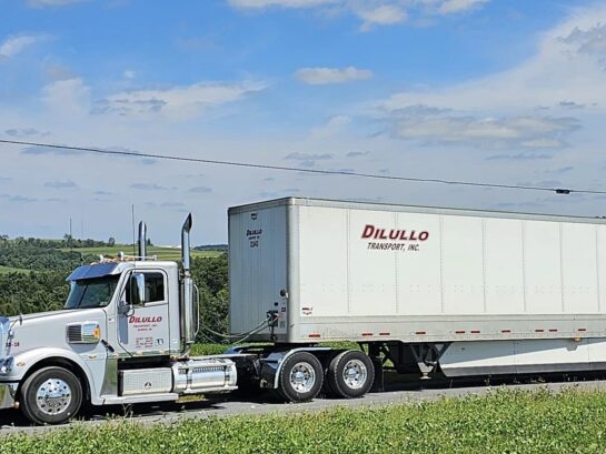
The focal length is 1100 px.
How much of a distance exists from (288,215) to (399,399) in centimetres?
402

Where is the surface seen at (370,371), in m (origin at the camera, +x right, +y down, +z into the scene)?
(1.30, 2.76, 20.94)

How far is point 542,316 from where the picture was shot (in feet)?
76.9

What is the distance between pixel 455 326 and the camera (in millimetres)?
22054

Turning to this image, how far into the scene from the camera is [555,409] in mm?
15593

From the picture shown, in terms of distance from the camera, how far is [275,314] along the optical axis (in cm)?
2018

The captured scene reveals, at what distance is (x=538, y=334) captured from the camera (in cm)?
2335

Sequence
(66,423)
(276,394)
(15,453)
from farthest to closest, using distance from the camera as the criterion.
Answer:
(276,394) → (66,423) → (15,453)

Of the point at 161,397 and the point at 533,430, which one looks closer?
the point at 533,430

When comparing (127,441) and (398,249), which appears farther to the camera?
(398,249)

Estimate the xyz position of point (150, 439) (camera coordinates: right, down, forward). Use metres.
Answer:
(-1.75, 2.44, 12.67)

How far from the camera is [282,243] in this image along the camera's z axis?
20141 millimetres

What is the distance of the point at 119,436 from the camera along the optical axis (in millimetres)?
12934

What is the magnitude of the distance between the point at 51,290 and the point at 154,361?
1550 inches

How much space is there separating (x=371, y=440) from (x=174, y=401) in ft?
26.0

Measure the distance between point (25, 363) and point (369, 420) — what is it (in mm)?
5553

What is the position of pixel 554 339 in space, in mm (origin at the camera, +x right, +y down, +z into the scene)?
(5457, 2439, 23713)

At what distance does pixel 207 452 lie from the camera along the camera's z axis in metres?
11.6

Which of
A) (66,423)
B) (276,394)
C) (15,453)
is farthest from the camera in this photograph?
(276,394)

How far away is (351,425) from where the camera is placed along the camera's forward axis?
1404 centimetres

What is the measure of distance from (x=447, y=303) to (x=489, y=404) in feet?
17.1

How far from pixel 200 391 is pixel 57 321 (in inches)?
113
